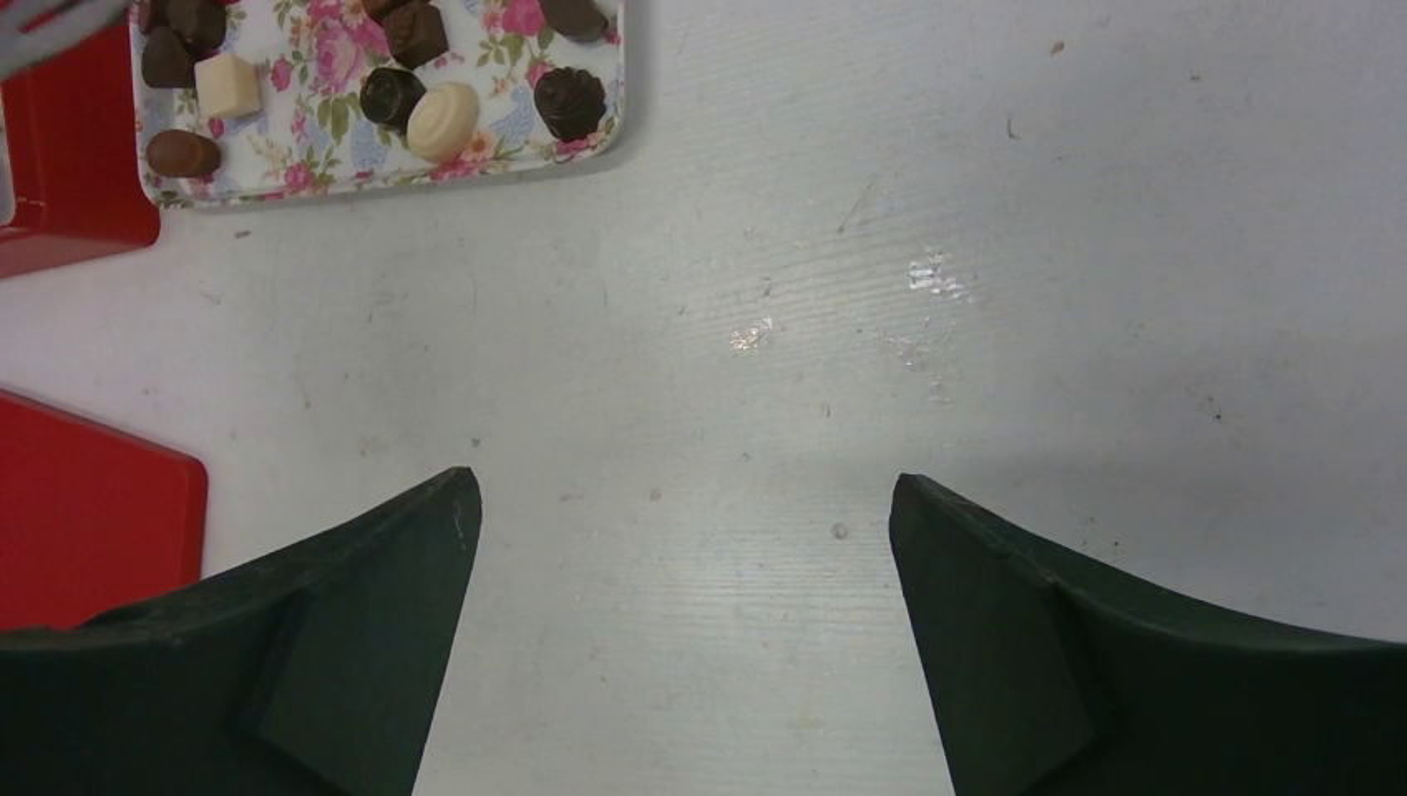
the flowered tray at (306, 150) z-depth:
36.0 cm
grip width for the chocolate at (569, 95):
2.8 cm
